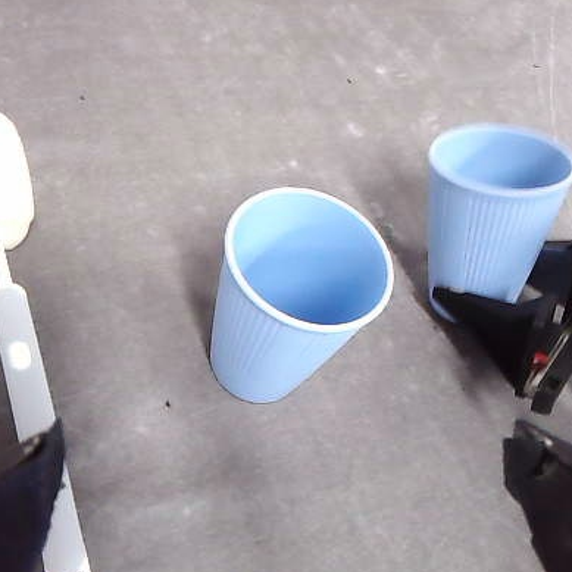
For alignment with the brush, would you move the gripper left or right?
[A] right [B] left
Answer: [B]
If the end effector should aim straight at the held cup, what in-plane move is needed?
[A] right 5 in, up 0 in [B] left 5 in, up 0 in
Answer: [A]
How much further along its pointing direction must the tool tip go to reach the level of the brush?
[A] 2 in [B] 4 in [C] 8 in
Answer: [C]
